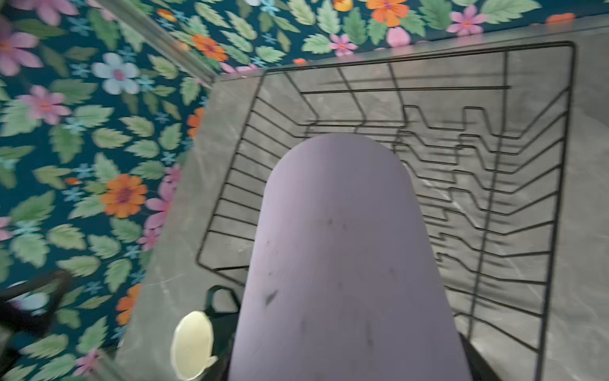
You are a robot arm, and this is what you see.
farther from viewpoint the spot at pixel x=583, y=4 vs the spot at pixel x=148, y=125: The spot at pixel x=148, y=125
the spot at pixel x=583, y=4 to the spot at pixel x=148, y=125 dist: 94 cm
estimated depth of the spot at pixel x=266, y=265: 8 cm
